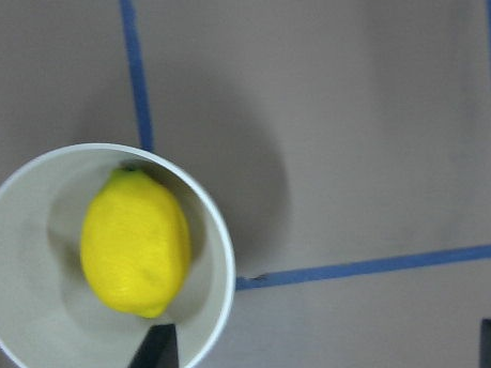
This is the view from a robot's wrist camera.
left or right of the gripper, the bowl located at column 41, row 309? Left.
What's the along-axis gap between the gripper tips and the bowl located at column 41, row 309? 0.150 meters.
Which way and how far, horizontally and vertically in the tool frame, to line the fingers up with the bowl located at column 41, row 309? Left: 0.170 meters; down: 0.059 meters.
